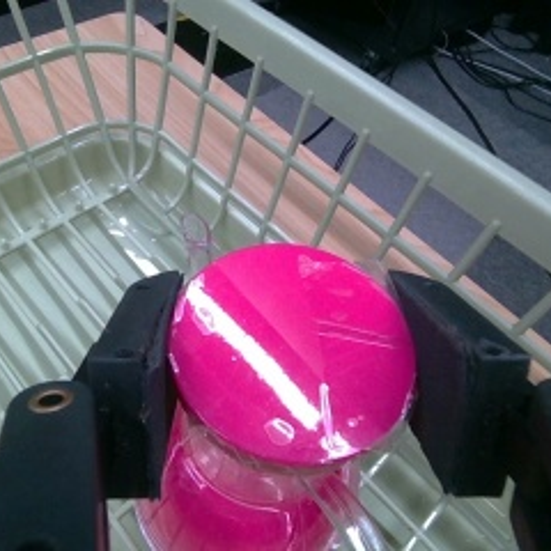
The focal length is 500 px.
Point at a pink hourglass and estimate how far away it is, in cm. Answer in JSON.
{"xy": [292, 357], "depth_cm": 8.3}
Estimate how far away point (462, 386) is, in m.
0.07
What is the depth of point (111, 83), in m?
0.39
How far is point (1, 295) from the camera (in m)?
0.26
